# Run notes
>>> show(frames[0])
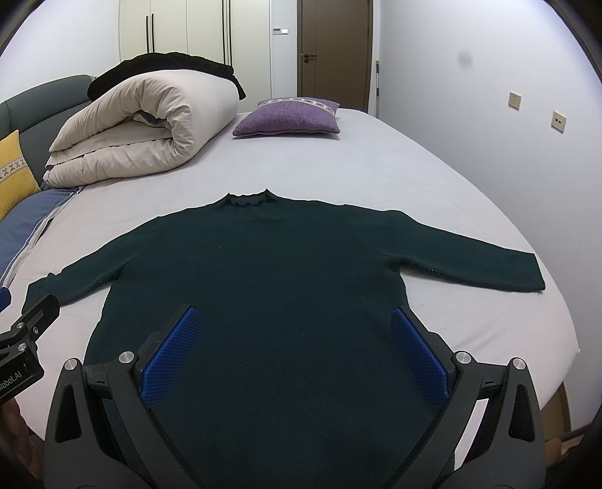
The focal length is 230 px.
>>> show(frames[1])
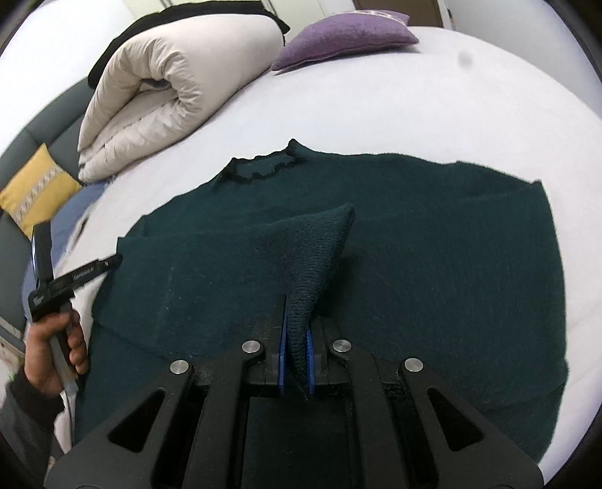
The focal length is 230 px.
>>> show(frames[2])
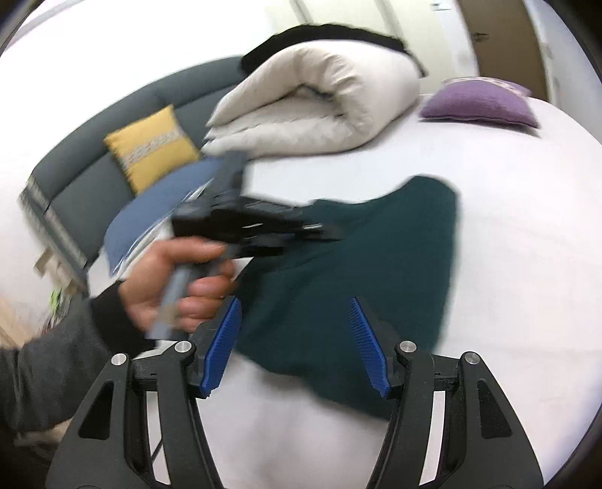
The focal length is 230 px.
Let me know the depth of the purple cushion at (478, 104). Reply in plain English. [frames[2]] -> The range from the camera to the purple cushion at (478, 104) is 45.2 centimetres.
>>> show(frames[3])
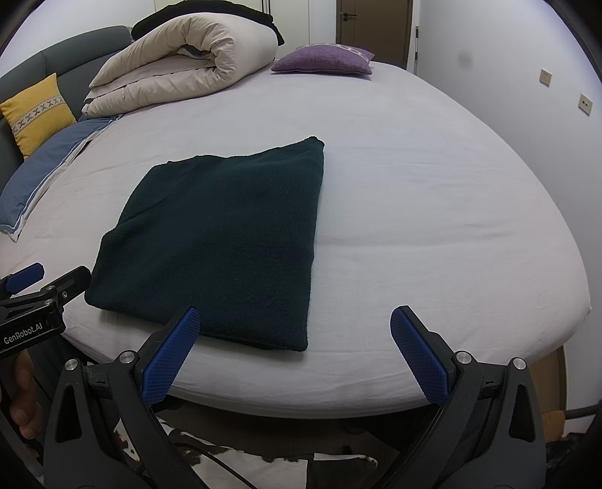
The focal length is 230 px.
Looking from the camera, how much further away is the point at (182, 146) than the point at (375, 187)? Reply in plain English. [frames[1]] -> Relative to the point at (375, 187), the point at (182, 146) is further back by 27.3 centimetres.
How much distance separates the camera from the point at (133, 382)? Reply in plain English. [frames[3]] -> From the lens, the point at (133, 382) is about 5.7 centimetres away.
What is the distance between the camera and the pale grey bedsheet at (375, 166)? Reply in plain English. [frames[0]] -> The image puts the pale grey bedsheet at (375, 166) at a depth of 65.2 centimetres.
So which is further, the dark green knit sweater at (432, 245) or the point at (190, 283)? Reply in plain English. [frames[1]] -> Of the dark green knit sweater at (432, 245) and the point at (190, 283), the camera is farther from the point at (190, 283).
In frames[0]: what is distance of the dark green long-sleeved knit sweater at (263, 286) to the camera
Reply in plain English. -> The scene depth at the dark green long-sleeved knit sweater at (263, 286) is 33.5 centimetres.
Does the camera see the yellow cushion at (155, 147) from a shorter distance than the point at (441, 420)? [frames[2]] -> no
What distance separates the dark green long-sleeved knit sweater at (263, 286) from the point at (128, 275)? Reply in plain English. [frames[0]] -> The dark green long-sleeved knit sweater at (263, 286) and the point at (128, 275) are 25.5 centimetres apart.
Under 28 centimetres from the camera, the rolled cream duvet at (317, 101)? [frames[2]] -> no
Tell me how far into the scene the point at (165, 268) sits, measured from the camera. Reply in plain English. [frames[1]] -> Seen from the camera, the point at (165, 268) lies at a depth of 20.9 centimetres.
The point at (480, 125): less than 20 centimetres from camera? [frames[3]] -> no
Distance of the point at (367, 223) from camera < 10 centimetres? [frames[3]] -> no
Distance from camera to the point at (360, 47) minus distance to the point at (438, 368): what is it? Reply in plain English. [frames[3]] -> The depth gap between the point at (438, 368) and the farther point at (360, 47) is 185.1 centimetres.
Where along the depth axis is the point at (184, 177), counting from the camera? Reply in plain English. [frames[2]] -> The estimated depth of the point at (184, 177) from the camera is 90.8 centimetres.
